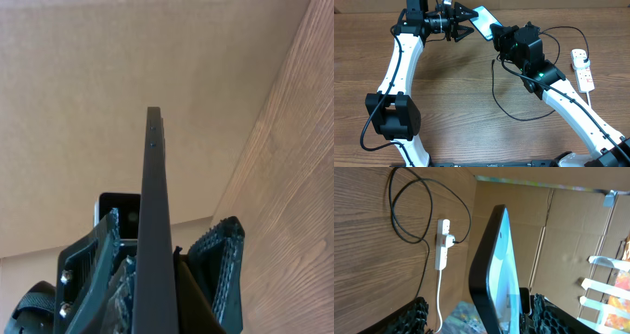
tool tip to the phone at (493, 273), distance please about 1.5 inches
